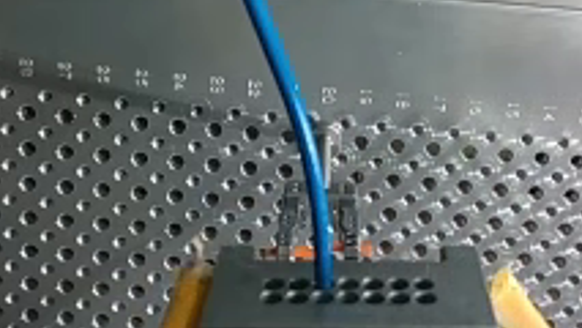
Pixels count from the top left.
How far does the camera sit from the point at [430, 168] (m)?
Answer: Approx. 0.449 meters
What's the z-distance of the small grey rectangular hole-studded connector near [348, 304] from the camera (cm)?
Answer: Approx. 11.3 centimeters
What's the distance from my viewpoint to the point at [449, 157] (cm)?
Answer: Approx. 44.7 centimeters
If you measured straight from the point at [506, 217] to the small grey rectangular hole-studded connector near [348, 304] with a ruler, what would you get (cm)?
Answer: Approx. 36.0 centimeters
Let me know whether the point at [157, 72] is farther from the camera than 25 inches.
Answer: No
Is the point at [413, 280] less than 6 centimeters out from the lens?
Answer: No
